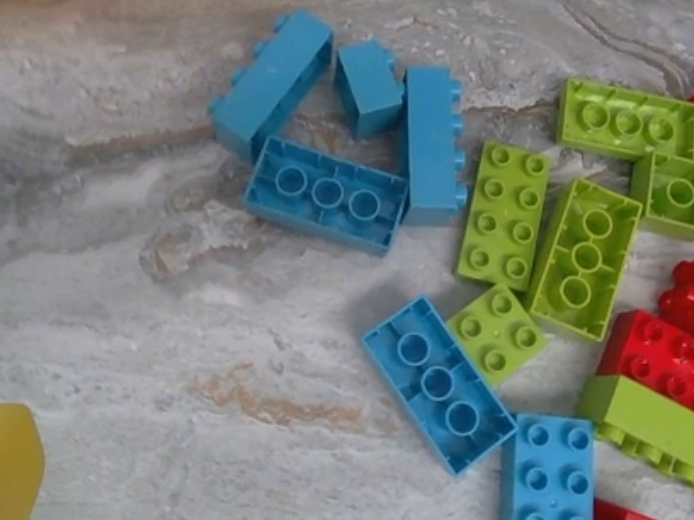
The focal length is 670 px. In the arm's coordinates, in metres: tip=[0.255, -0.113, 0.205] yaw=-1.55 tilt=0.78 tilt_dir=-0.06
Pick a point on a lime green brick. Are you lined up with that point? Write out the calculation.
Lime green brick: at (512, 174)
Going straight down, the gripper lands at: (332, 428)
Offset right in the image ≈ 0.079 m
Offset up in the image ≈ 0.108 m
Image right, in the arm's axes = (cos(yaw), sin(yaw)) = (cos(-1.55), sin(-1.55)) = (0.021, -1.000)
Image up, in the arm's axes = (-sin(yaw), cos(yaw)) = (1.000, 0.021)
Move = offset right * image right + offset up * image up = 0.079 * (0.021, -1.000) + 0.108 * (1.000, 0.021) = (0.110, -0.077) m
New position = tip + move = (0.255, -0.113) + (0.110, -0.077) = (0.365, -0.190) m
Distance to move = sqrt(0.110^2 + (-0.077)^2) = 0.134 m
Lined up (within 0.02 m)? 0.134 >= 0.02, so no
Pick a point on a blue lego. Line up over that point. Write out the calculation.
Blue lego: at (262, 97)
Going straight down, the gripper lands at: (332, 428)
Offset right in the image ≈ -0.032 m
Offset up in the image ≈ 0.130 m
Image right, in the arm's axes = (cos(yaw), sin(yaw)) = (cos(-1.55), sin(-1.55)) = (0.021, -1.000)
Image up, in the arm's axes = (-sin(yaw), cos(yaw)) = (1.000, 0.021)
Move = offset right * image right + offset up * image up = -0.032 * (0.021, -1.000) + 0.130 * (1.000, 0.021) = (0.129, 0.035) m
New position = tip + move = (0.255, -0.113) + (0.129, 0.035) = (0.384, -0.078) m
Distance to move = sqrt(0.129^2 + 0.035^2) = 0.134 m
Lined up to begin with (within 0.02 m)? 0.134 >= 0.02, so no
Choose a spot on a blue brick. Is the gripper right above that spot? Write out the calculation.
Blue brick: at (463, 420)
Going straight down, the gripper lands at: (332, 428)
Offset right in the image ≈ 0.051 m
Offset up in the image ≈ 0.003 m
Image right, in the arm's axes = (cos(yaw), sin(yaw)) = (cos(-1.55), sin(-1.55)) = (0.021, -1.000)
Image up, in the arm's axes = (-sin(yaw), cos(yaw)) = (1.000, 0.021)
Move = offset right * image right + offset up * image up = 0.051 * (0.021, -1.000) + 0.003 * (1.000, 0.021) = (0.004, -0.051) m
New position = tip + move = (0.255, -0.113) + (0.004, -0.051) = (0.259, -0.164) m
Distance to move = sqrt(0.004^2 + (-0.051)^2) = 0.051 m
Lined up (within 0.02 m)? 0.051 >= 0.02, so no
